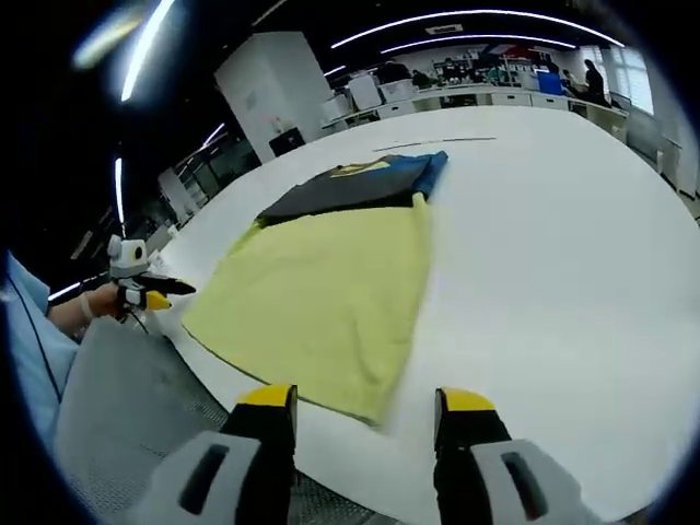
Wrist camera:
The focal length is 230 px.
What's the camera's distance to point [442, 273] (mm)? roughly 177 millimetres
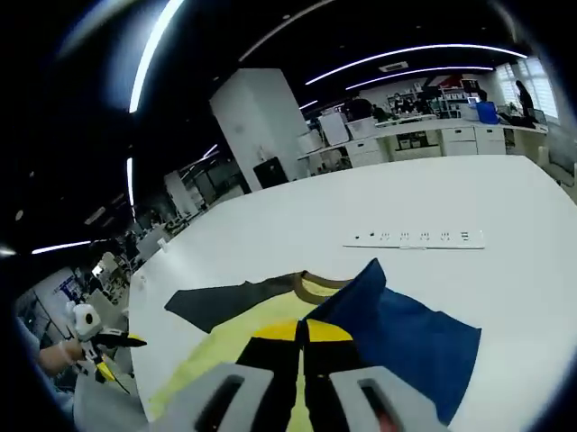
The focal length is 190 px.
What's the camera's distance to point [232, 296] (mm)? roughly 389 millimetres
